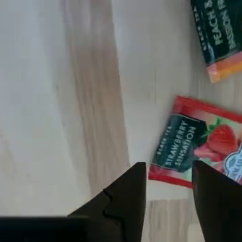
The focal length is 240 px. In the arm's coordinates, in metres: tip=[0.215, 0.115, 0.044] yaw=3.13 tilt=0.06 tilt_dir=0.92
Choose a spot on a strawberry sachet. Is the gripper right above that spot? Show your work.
Strawberry sachet: pixel (213, 151)
Where the gripper would land: (167, 130)
Offset right in the image ≈ 0.033 m
Offset up in the image ≈ -0.017 m
Image right, in the arm's axes = (cos(yaw), sin(yaw)) = (cos(3.13), sin(3.13)) = (-1.000, 0.012)
Image up, in the arm's axes = (-sin(yaw), cos(yaw)) = (-0.012, -1.000)
Move = offset right · image right + offset up · image up = 0.033 · (-1.000, 0.012) + (-0.017) · (-0.012, -1.000) = (-0.033, 0.017) m
Target = tip + move = (0.215, 0.115) + (-0.033, 0.017) = (0.182, 0.132) m
Distance to move = √((-0.033)² + 0.017²) = 0.037 m
Lined up (within 0.02 m)? 0.037 ≥ 0.02, so no
